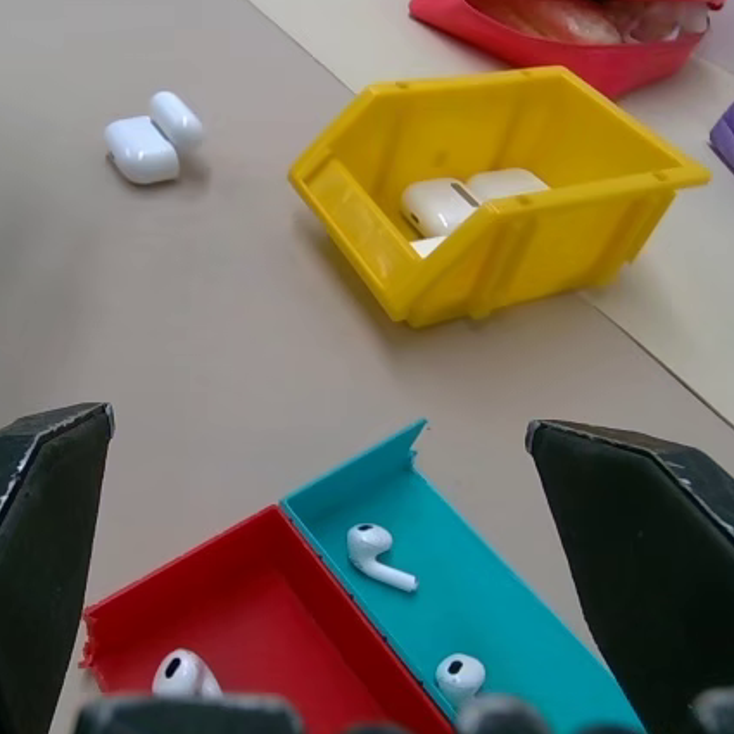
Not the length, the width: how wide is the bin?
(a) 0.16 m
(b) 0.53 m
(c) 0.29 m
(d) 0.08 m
a

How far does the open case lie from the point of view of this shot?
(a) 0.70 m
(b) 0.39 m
b

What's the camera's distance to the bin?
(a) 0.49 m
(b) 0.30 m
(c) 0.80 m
b

